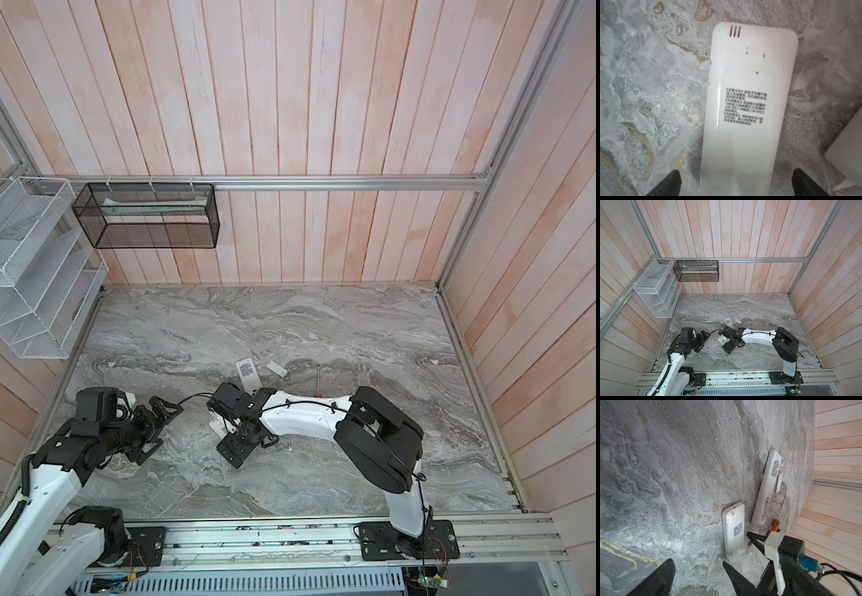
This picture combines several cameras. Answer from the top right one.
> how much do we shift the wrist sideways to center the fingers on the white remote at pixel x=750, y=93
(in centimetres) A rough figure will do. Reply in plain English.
Measured left/right from the fingertips, the white remote at pixel x=750, y=93 sits 1 cm to the right.
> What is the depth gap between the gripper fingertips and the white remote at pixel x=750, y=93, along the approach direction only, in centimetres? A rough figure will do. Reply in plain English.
The gripper's remaining advance to be level with the white remote at pixel x=750, y=93 is 1 cm.
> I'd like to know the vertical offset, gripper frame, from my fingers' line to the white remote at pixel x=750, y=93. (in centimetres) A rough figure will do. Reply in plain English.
Relative to where the jaws point in the wrist view, the white remote at pixel x=750, y=93 is 6 cm up.
